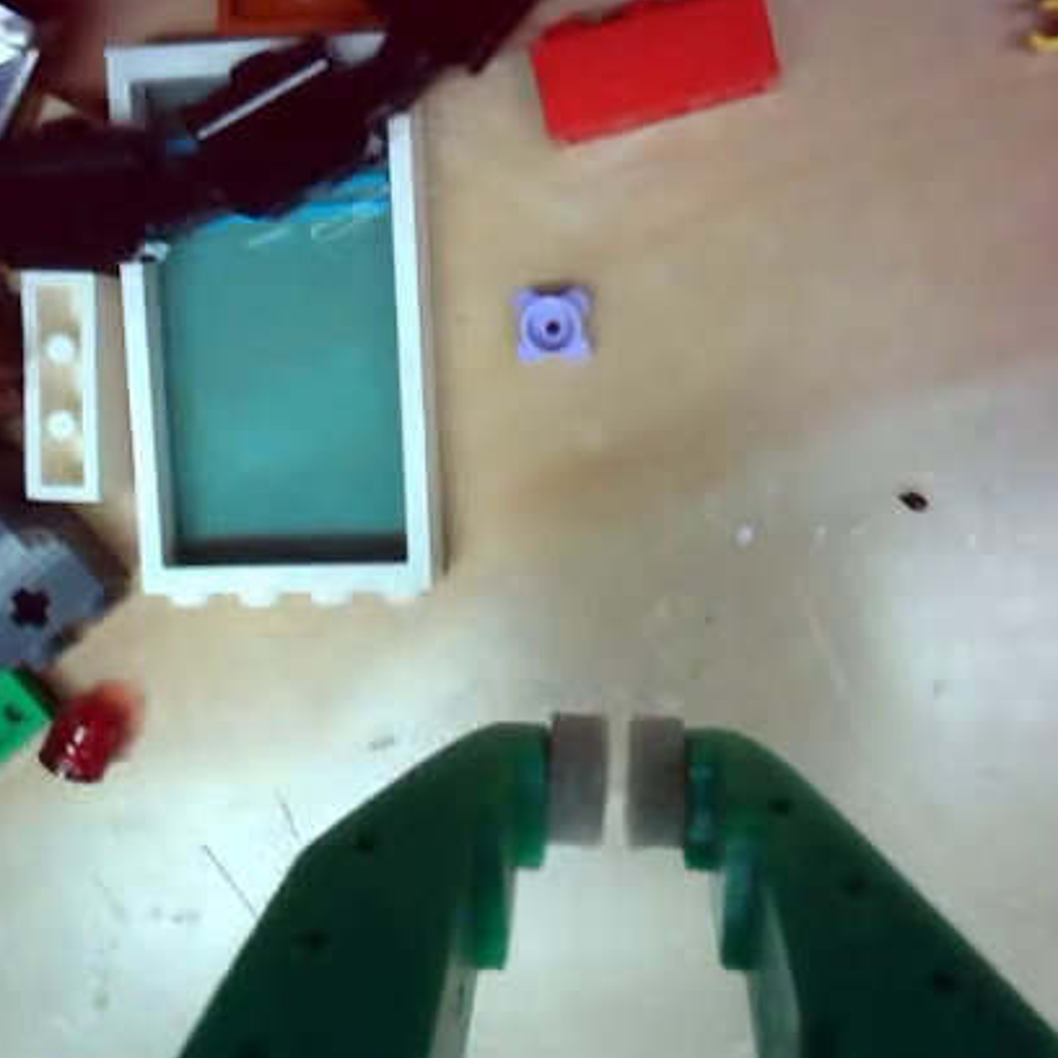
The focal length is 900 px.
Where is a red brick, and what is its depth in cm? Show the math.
Location: (657, 55)
Edge pixels: (539, 91), (771, 24)
Size in the image = √((771 − 539)² + (91 − 24)²) = 241 px
Actual size ≈ 2.2 cm
Distance from the camera = focal length × actual size ÷ size in the image = 900 × 2.2 ÷ 241 = 8.2 cm
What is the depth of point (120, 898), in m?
0.10
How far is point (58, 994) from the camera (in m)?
0.11
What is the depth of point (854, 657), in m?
0.09
